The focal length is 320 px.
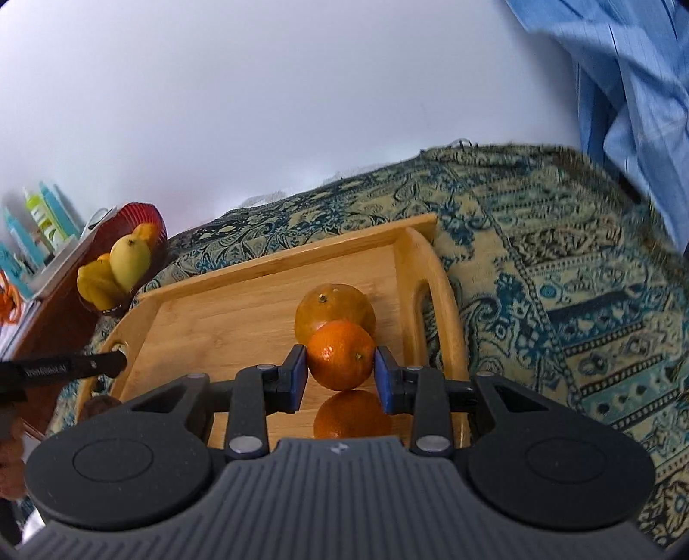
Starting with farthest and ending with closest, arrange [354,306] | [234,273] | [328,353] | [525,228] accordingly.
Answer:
[234,273] > [525,228] > [354,306] > [328,353]

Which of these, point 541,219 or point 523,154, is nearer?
point 541,219

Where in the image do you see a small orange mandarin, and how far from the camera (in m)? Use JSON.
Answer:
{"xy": [341, 354], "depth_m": 0.132}

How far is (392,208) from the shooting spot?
1.192 ft

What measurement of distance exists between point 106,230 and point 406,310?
0.60 m

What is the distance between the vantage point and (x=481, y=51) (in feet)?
1.30

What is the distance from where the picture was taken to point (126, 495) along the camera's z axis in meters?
0.04

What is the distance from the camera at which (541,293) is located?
0.20 m

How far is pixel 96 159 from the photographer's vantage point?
1.842 feet

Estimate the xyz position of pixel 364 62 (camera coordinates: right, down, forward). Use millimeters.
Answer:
(39, -343, 438)

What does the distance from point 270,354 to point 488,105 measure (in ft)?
1.70

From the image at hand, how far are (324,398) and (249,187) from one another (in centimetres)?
50.5

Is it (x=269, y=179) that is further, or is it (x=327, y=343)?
(x=269, y=179)

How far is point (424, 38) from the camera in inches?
15.71

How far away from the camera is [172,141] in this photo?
54.3 centimetres

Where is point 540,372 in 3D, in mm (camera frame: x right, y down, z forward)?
(124, 61, 165)

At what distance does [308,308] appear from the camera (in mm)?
205

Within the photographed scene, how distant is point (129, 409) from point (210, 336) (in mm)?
241
